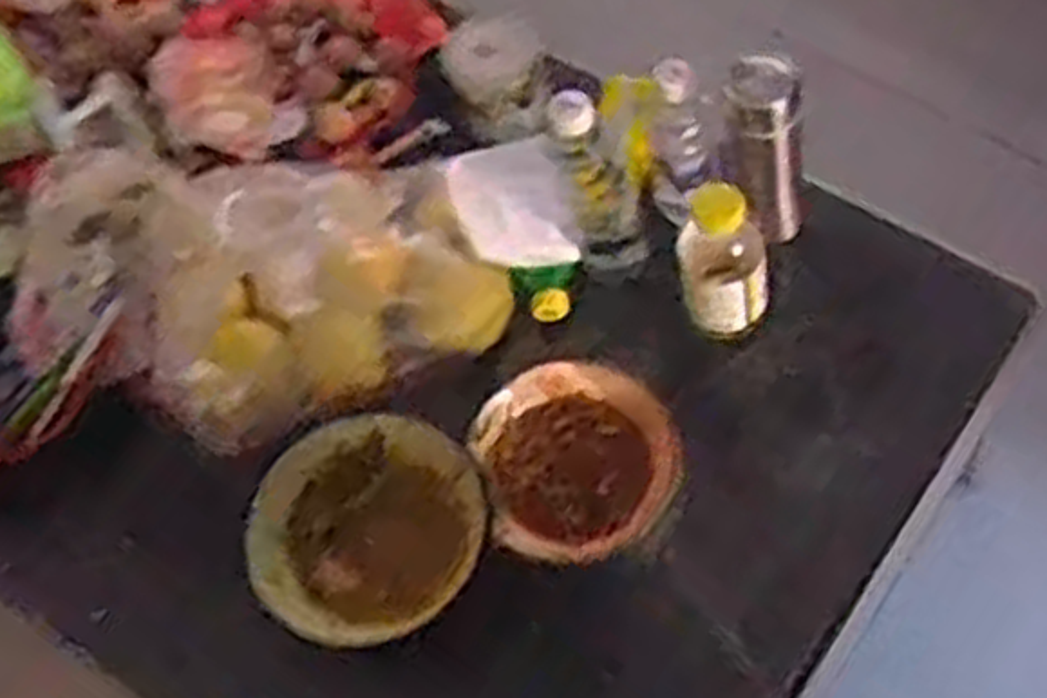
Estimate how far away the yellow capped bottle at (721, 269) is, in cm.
105.3
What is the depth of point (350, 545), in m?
0.999
